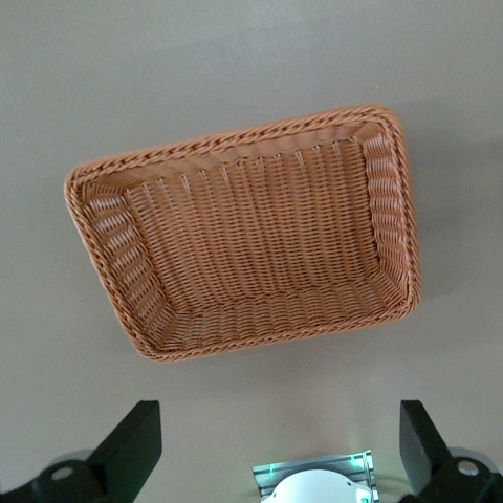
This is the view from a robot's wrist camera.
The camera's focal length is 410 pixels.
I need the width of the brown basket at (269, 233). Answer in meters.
I'd put it at 0.243 meters.
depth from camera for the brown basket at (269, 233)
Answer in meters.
Estimated at 0.486 meters.
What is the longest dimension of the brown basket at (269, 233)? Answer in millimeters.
Looks like 343 millimeters.
